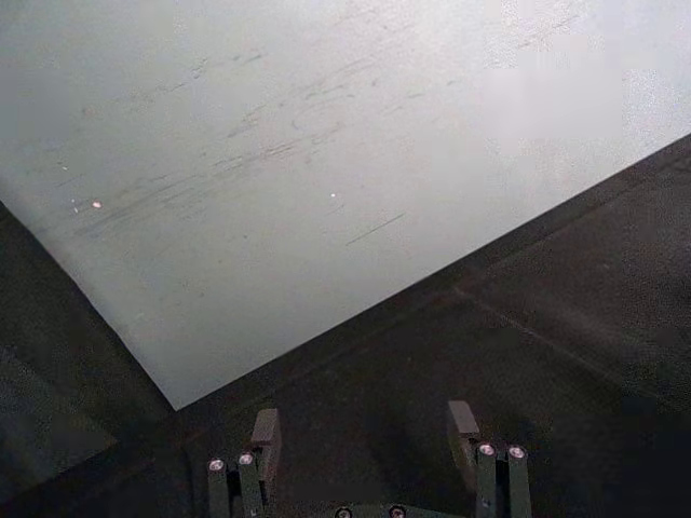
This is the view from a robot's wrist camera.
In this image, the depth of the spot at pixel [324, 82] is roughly 650 mm.
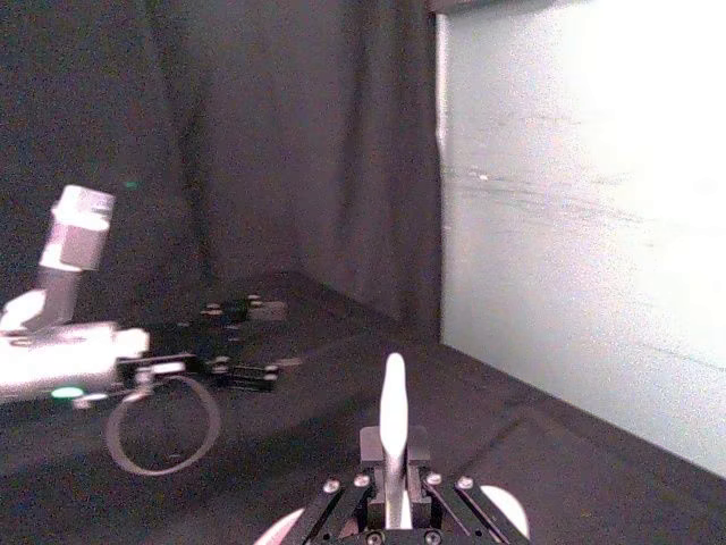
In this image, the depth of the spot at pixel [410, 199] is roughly 912 mm.
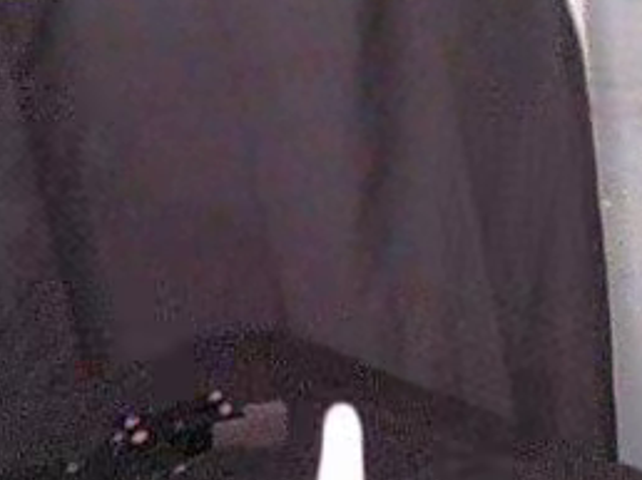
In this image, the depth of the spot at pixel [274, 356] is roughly 845 mm.
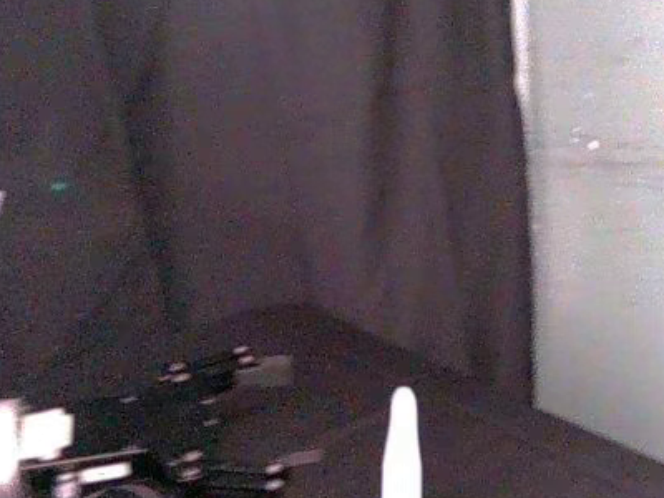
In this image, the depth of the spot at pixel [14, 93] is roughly 697 mm.
